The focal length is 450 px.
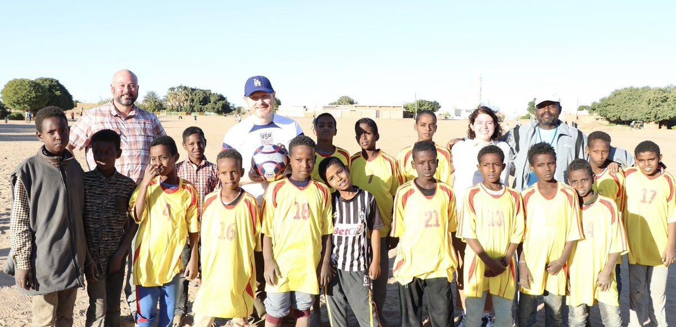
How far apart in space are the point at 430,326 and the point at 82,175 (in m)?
3.84

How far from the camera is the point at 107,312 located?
414 cm

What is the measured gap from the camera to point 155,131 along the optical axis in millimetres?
5109

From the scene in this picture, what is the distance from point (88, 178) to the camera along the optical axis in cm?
379

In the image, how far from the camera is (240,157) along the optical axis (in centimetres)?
395

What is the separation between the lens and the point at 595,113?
68.9 m

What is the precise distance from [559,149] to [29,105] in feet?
225

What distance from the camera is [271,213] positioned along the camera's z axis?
3.94 meters

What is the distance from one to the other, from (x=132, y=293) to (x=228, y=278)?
1488 mm

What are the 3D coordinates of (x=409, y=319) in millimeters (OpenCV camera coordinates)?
(668, 1463, 4191)

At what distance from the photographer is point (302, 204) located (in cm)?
389

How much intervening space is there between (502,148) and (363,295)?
2.24 meters

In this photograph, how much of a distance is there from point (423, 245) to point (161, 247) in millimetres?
2312

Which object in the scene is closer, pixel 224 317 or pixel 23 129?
pixel 224 317

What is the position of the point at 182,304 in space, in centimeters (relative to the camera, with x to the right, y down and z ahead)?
(-170, 154, 488)

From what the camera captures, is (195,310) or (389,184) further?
(389,184)

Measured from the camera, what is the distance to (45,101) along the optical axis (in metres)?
59.7

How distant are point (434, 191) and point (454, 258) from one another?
63 centimetres

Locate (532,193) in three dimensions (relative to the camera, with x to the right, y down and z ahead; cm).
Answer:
(179, 28, 412)

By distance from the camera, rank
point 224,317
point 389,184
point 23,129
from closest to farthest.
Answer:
point 224,317 → point 389,184 → point 23,129

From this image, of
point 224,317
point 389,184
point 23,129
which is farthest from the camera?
point 23,129

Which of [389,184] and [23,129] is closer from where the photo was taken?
[389,184]

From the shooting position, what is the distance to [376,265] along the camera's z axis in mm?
4094
